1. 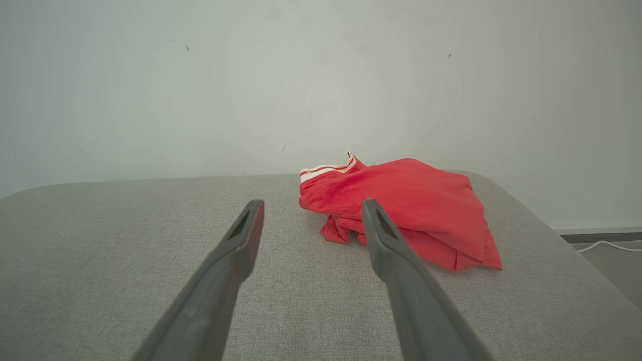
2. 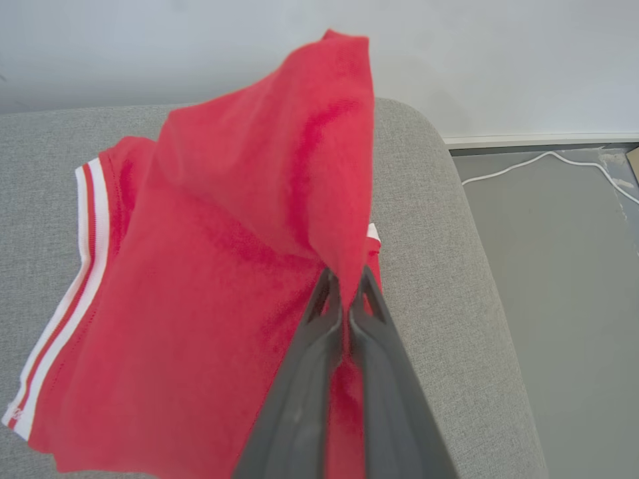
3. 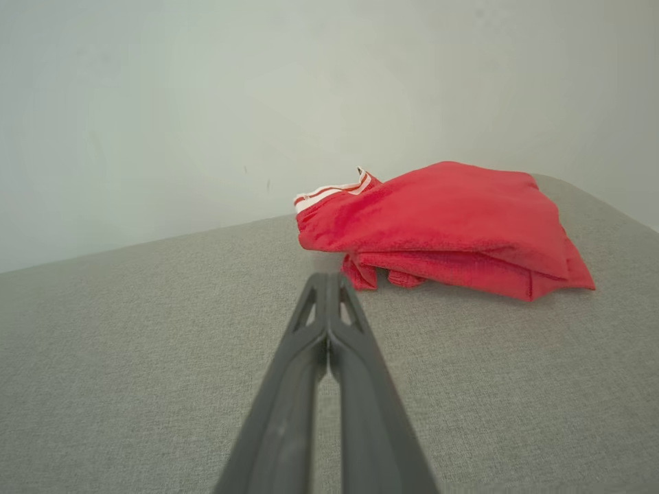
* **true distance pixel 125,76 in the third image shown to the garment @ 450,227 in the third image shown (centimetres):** 52.9
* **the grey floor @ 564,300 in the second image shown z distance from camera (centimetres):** 58.7
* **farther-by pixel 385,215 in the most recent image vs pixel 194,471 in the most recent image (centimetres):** 6.4
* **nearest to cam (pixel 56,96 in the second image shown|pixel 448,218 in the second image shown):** pixel 448,218 in the second image shown
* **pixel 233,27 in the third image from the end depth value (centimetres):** 49.4
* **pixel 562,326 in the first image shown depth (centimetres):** 21.0
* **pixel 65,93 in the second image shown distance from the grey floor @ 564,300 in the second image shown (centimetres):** 84.0
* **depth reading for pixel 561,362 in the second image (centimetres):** 55.7
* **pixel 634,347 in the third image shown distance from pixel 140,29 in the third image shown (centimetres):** 65.6
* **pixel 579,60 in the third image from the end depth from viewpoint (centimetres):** 48.6
